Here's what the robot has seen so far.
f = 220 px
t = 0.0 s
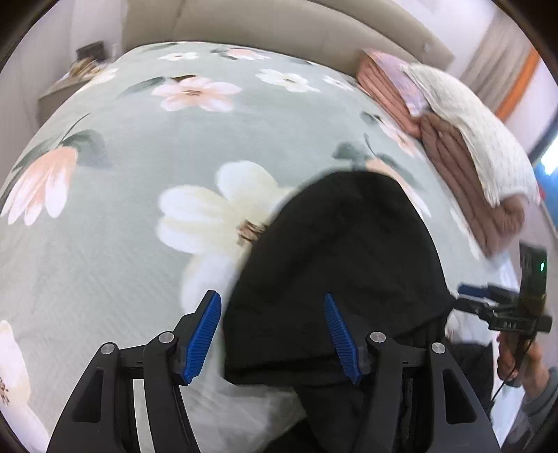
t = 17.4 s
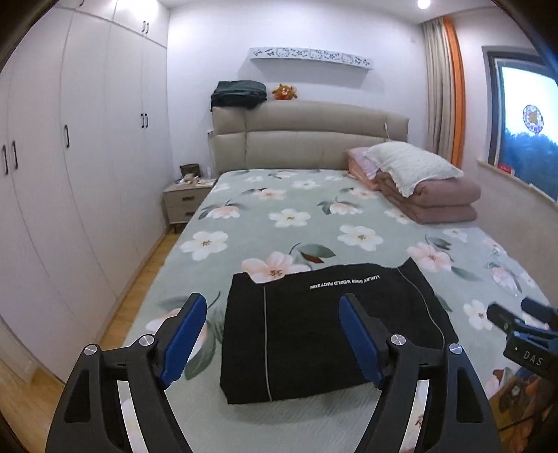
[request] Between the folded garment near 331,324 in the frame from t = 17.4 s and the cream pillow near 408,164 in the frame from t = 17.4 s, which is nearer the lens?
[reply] folded garment
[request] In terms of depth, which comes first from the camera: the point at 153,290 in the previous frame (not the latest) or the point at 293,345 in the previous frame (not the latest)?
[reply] point at 293,345 in the previous frame (not the latest)
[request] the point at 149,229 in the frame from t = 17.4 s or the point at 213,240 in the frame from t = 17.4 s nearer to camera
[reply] point at 213,240 in the frame from t = 17.4 s
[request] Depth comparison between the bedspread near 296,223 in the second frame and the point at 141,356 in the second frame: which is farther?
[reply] bedspread near 296,223 in the second frame
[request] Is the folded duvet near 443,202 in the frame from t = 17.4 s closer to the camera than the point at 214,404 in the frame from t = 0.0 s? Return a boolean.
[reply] false
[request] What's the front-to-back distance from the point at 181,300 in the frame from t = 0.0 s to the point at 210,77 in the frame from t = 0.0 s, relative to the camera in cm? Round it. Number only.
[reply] 25
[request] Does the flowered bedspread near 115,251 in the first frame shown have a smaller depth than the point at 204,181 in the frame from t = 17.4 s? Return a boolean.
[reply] true
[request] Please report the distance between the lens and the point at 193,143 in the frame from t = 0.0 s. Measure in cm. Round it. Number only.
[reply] 29
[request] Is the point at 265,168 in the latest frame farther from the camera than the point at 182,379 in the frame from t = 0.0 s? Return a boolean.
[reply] true
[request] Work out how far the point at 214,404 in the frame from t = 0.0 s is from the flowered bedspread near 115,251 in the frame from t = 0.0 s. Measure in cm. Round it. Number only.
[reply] 18
